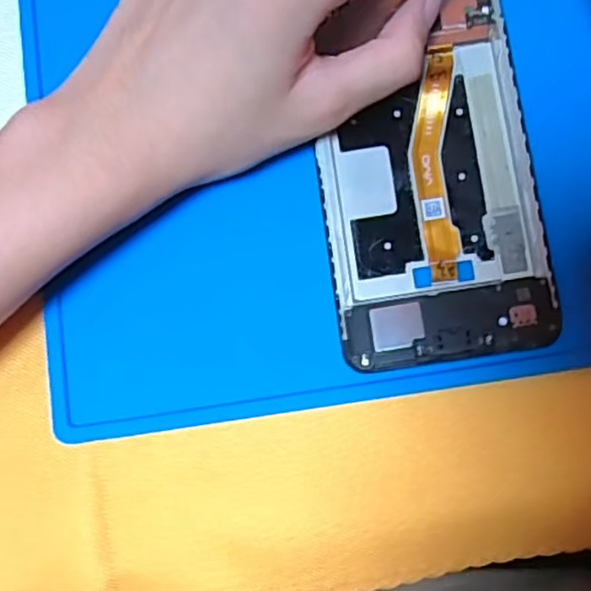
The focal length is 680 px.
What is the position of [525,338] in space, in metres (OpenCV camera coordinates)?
(0.074, 0.014, 0.211)

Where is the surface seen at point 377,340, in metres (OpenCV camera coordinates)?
(0.027, 0.014, 0.216)

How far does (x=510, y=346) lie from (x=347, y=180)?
0.08 m

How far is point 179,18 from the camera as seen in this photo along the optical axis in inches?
8.09

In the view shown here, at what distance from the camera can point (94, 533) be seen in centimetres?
23.4

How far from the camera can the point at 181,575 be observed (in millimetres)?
229

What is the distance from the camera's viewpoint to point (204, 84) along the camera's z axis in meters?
0.21

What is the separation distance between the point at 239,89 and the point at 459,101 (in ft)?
0.25

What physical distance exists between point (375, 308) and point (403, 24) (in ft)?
0.30

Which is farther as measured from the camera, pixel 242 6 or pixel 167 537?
pixel 167 537

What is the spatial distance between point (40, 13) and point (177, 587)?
0.21m

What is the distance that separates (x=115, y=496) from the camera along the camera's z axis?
0.23 m

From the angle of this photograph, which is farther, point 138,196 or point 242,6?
point 138,196

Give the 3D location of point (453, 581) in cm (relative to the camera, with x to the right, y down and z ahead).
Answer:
(9.3, 16.8, 38.6)

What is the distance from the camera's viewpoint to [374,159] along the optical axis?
23.3cm

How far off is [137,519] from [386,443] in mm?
88

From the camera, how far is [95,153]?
0.21 metres

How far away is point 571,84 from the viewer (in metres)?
0.23

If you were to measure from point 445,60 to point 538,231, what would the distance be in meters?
0.07

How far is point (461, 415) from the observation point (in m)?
0.22

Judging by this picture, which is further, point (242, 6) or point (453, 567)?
point (453, 567)
